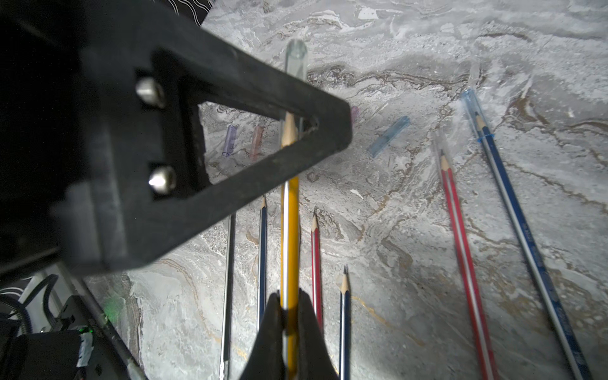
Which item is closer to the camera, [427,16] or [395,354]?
[395,354]

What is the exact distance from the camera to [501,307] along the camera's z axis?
0.445ft

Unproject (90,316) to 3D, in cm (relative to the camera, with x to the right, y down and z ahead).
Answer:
(-29.6, 17.7, 30.9)

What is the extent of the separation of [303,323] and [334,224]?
0.446 ft

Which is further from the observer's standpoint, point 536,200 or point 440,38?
point 440,38

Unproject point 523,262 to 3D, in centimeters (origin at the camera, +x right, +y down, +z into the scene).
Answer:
(15.0, 4.6, 13.9)

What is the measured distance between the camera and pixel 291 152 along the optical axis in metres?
0.077

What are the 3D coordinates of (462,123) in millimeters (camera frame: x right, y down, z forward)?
(149, -51, 187)

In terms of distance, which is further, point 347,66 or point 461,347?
point 347,66

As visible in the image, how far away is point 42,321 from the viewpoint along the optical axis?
1.088 feet

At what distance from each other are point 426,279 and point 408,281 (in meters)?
0.013

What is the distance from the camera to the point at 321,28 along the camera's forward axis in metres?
0.331

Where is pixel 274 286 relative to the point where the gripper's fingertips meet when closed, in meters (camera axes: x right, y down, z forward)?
(-0.021, 0.041, 0.113)

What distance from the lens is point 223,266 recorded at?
24.4cm

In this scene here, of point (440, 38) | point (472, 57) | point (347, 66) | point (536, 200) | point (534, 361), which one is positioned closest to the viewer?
point (534, 361)

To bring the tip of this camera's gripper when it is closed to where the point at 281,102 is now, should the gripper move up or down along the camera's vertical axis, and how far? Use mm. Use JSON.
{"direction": "up", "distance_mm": 78}

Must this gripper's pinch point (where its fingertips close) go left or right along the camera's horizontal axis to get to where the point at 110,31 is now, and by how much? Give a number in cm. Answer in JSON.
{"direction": "left", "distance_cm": 4.8}

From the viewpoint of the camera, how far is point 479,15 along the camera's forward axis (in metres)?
0.220

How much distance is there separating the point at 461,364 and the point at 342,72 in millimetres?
285

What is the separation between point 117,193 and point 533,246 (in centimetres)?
21.5

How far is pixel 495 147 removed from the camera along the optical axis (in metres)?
0.165

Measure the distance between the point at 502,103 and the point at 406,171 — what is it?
93 mm

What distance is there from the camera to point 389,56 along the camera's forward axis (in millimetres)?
251

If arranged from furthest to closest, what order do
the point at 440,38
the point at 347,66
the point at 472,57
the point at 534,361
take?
the point at 347,66 > the point at 440,38 > the point at 472,57 > the point at 534,361

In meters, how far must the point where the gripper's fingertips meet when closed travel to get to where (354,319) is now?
0.099

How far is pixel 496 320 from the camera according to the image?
0.134 meters

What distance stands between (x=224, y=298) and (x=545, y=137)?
30.7cm
